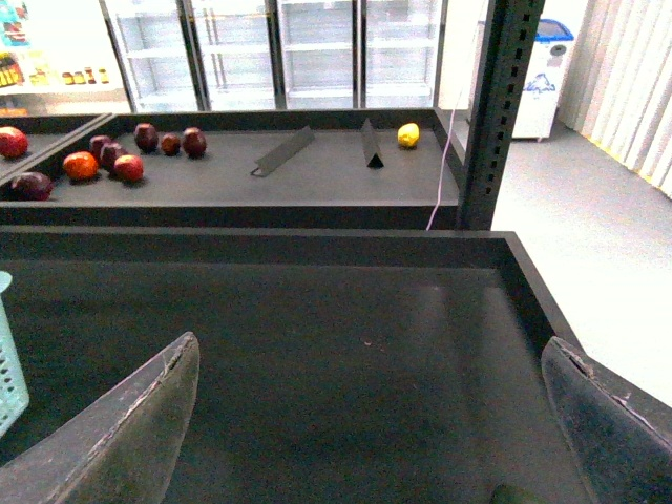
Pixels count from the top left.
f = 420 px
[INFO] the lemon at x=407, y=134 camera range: 1.31 m
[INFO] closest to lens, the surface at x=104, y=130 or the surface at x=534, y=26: the surface at x=534, y=26
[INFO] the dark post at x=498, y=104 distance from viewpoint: 0.66 m
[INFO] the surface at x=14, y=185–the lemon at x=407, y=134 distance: 1.09 m
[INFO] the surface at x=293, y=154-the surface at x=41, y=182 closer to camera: the surface at x=41, y=182
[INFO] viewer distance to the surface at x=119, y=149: 1.21 m
